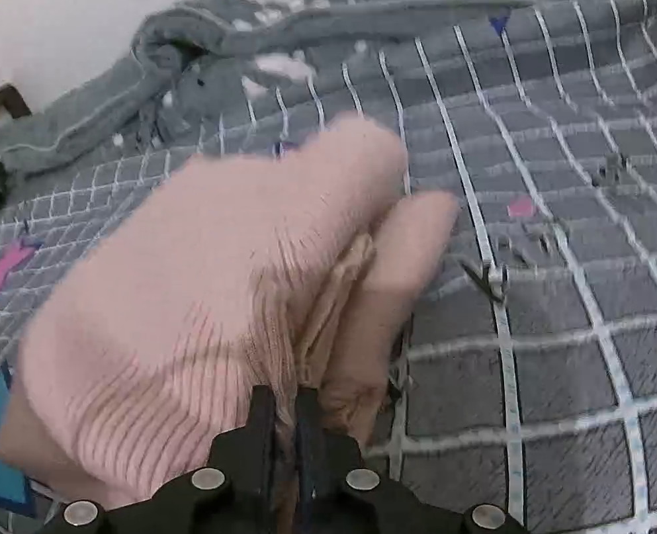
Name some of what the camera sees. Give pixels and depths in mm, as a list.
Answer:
- small pink knitted garment (212, 310): 139 mm
- grey checked bedspread (609, 257): 166 mm

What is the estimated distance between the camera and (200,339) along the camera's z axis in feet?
0.431

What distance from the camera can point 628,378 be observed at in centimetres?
11.4

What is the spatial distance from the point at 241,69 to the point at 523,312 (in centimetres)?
44.8

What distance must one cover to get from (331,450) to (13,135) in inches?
37.55

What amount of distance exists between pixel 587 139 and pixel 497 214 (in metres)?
0.131

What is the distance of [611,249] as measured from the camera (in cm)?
16.8

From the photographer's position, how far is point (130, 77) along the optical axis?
533 millimetres

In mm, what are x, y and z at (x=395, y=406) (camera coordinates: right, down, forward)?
(25, 50, 142)

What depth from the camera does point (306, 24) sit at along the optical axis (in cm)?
43.3

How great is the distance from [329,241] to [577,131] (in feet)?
0.833

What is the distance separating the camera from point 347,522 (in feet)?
0.222

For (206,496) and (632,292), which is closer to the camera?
(206,496)

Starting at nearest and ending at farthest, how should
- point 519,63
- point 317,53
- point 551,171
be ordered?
point 551,171
point 519,63
point 317,53

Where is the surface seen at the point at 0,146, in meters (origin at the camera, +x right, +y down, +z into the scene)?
(-0.711, -0.288, 0.661)

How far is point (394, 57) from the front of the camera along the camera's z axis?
377 mm

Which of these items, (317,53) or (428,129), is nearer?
(428,129)

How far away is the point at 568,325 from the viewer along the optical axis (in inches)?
5.66
